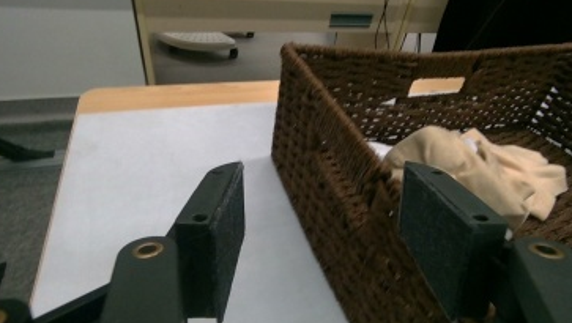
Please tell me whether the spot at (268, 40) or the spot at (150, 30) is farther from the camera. the spot at (268, 40)
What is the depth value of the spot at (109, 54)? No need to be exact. 53 inches
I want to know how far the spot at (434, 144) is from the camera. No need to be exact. 11 inches
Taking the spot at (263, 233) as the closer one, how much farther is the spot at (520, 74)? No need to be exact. 4 inches
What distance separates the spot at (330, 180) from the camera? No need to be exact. 10 inches
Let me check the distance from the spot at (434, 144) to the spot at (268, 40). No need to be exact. 84 inches
